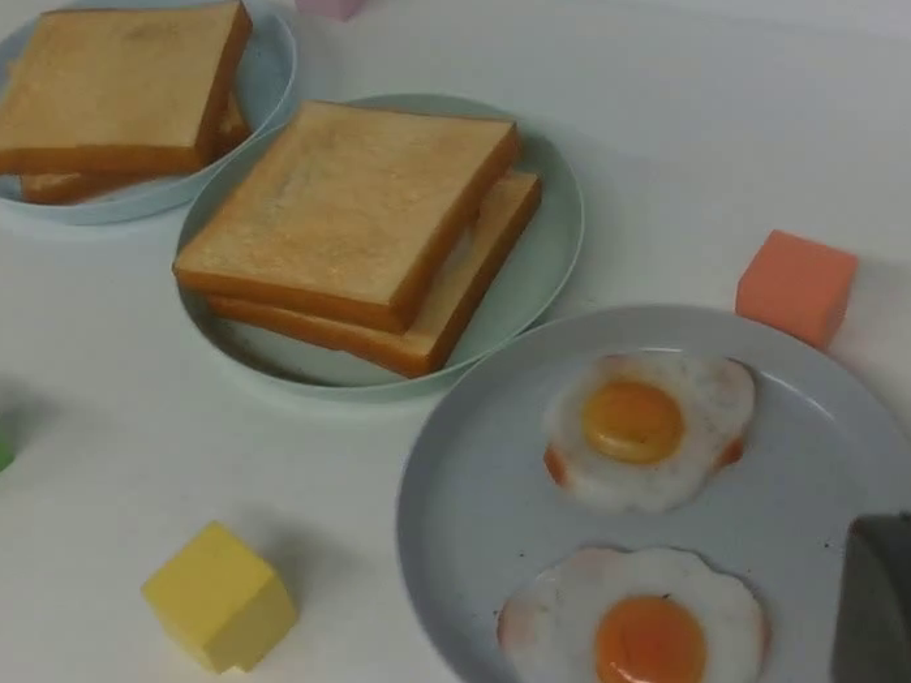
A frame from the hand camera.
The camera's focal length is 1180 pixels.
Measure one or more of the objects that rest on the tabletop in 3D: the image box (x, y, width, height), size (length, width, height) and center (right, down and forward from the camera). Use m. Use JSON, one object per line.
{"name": "yellow block", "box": [142, 521, 155, 152], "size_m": [0.037, 0.036, 0.036], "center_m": [-0.080, 0.095, 0.416]}
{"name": "orange block", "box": [735, 231, 123, 118], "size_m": [0.037, 0.036, 0.036], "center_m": [0.136, -0.014, 0.473]}

